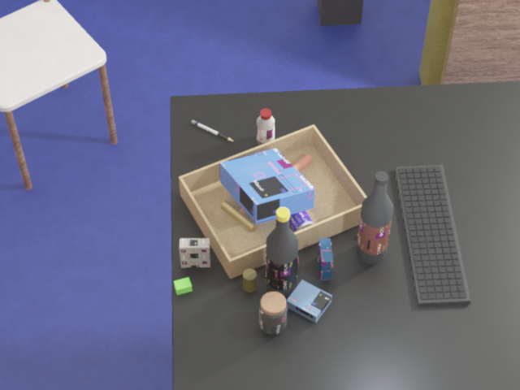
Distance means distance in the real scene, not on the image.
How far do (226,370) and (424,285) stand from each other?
533 mm

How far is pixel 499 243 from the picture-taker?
270.8 cm

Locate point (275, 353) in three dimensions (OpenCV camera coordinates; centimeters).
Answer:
(3.6, 37.4, 251.1)

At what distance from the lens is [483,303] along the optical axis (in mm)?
2596

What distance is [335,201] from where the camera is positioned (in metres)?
2.788

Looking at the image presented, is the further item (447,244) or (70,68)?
(70,68)

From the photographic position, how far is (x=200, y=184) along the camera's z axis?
2.803m

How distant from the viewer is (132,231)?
3.889m

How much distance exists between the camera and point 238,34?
453.9 centimetres

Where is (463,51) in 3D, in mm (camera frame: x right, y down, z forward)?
(772, -544, 4026)

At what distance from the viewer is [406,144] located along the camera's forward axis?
114.83 inches

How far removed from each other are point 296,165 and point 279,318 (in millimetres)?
509

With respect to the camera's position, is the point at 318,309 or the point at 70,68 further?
the point at 70,68

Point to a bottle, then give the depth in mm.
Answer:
[374,223], 2536 mm

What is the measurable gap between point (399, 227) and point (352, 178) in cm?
17.5

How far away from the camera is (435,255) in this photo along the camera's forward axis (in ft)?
8.753

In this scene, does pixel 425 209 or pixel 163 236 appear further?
pixel 163 236

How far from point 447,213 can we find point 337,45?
1881 millimetres
